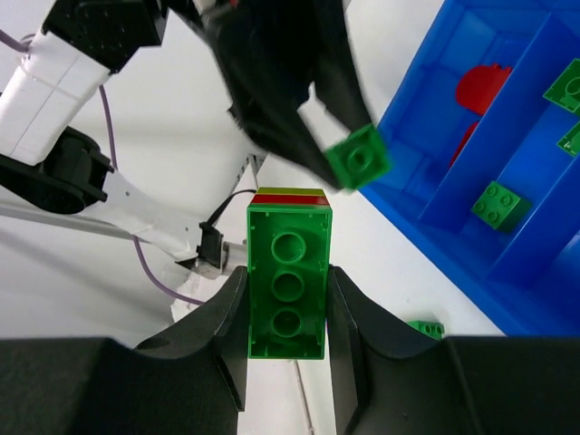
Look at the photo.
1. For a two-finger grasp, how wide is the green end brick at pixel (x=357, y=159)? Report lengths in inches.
~1.4 in.
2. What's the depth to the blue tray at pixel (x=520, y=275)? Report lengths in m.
~0.259 m.
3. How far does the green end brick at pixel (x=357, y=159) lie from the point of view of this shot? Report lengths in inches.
~8.9 in.
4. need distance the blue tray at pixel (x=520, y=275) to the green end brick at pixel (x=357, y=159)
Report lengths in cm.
~15.2 cm.
